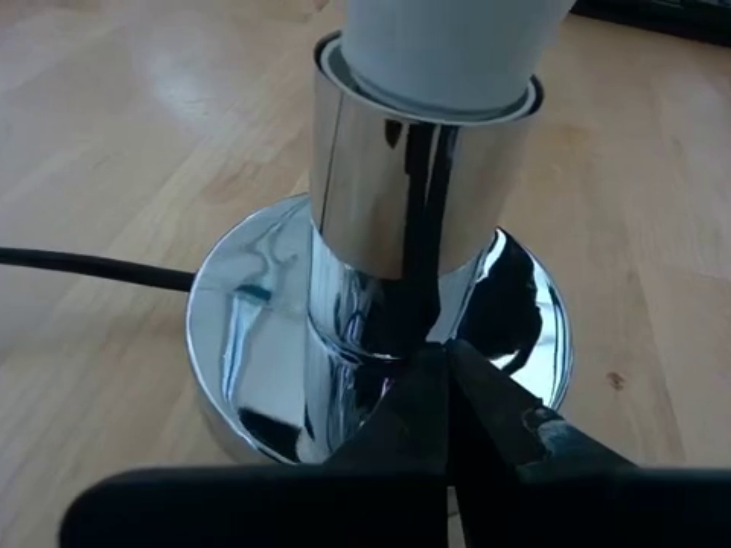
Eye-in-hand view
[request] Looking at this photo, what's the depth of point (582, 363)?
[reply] 14.2cm.
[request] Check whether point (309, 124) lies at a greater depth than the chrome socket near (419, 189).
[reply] Yes.
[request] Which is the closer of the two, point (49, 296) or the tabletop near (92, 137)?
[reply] Point (49, 296).
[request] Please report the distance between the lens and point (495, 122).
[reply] 7.4cm.
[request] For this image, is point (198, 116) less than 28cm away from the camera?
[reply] Yes.
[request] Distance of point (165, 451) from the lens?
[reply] 11.5cm.
